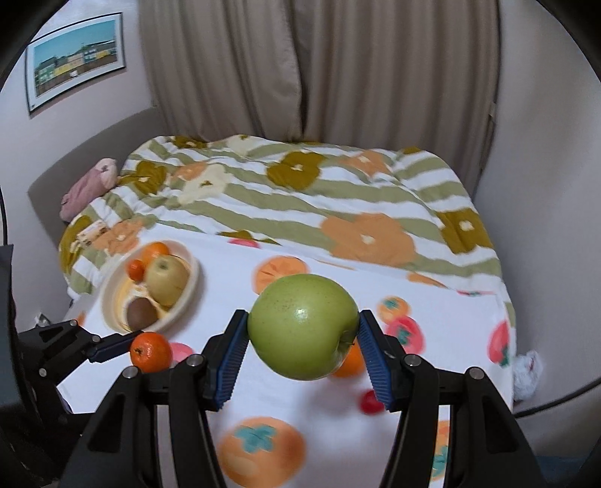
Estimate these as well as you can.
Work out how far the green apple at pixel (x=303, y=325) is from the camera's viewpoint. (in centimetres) Its depth is about 9.1 centimetres.
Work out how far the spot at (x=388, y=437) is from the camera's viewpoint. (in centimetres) Its depth is about 18.0 centimetres.
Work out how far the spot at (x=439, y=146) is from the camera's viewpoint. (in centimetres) Its depth is about 100.1 centimetres.
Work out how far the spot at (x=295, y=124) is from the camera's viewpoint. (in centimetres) Its depth is about 102.7 centimetres.
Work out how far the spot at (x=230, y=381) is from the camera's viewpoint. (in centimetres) Its depth is about 7.7 centimetres.
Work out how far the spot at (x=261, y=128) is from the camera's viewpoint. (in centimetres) Its depth is about 120.0 centimetres.
